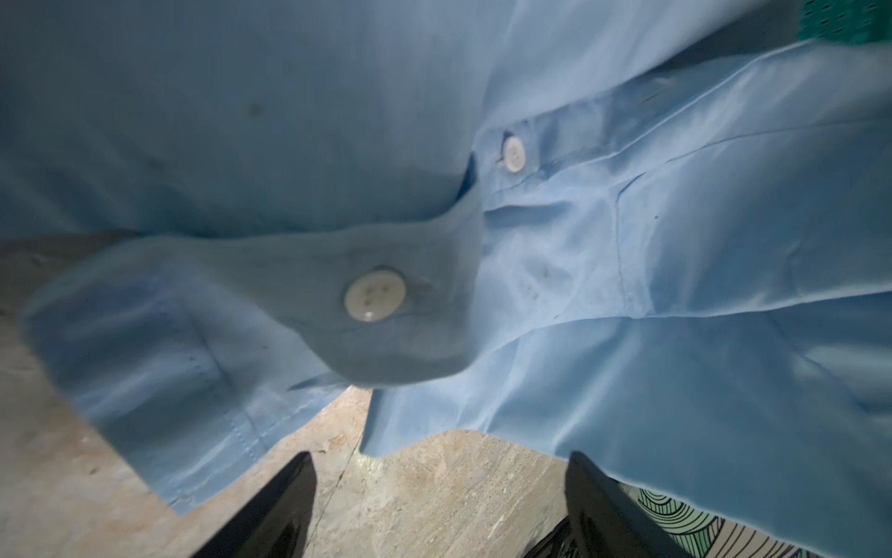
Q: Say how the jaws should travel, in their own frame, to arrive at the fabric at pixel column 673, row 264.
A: 13.2 centimeters right, 2.0 centimeters up, 9.7 centimeters forward
